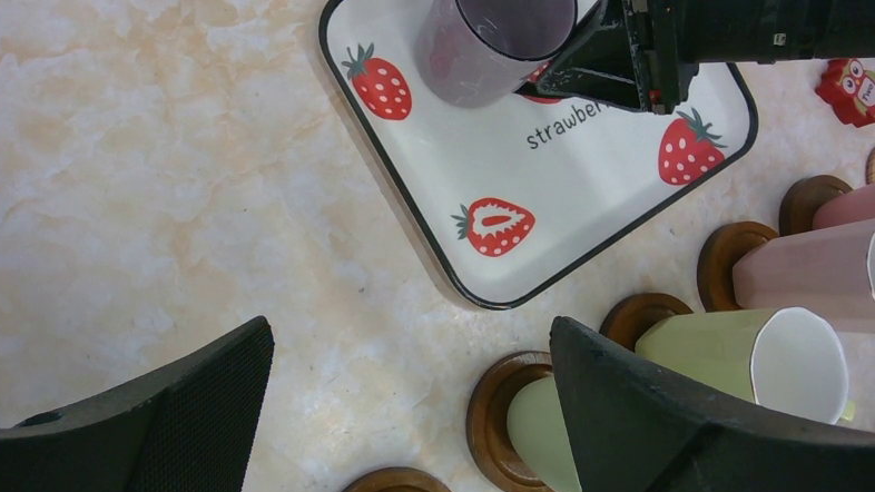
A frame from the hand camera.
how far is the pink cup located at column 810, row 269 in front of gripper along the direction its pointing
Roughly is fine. 15 cm
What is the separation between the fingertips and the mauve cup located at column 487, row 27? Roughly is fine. 25 cm
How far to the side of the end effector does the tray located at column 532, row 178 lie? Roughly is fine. 10 cm to the right
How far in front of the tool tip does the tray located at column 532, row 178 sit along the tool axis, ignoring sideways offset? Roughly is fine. 23 cm
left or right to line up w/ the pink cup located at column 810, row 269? Right
